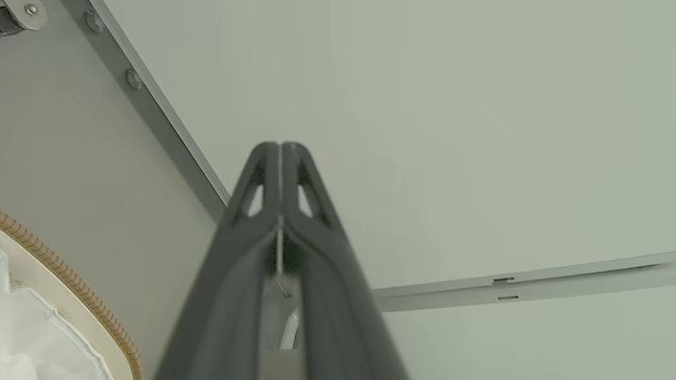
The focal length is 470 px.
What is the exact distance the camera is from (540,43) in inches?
23.57

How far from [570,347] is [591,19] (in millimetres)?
717

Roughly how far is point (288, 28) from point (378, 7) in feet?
0.396

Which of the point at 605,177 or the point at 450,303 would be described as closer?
the point at 605,177

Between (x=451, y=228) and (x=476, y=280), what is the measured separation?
155 mm

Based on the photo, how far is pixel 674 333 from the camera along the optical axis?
38.40 inches

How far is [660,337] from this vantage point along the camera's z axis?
0.989 metres

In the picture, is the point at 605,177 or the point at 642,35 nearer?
the point at 642,35

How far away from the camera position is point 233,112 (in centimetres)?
70.9

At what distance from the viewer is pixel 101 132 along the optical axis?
2.184 feet

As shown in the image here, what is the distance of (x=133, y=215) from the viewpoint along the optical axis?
705 mm

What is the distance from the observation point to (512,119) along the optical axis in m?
0.680

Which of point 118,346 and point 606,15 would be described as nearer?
point 118,346

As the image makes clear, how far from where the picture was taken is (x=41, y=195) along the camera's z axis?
54.8cm

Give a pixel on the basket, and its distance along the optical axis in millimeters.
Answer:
[35,257], 383 millimeters

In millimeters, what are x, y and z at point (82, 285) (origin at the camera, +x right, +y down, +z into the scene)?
(-236, 91, 416)

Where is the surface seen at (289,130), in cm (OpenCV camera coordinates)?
(-7.3, -9.4, 72.1)

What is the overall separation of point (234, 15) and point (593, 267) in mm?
736
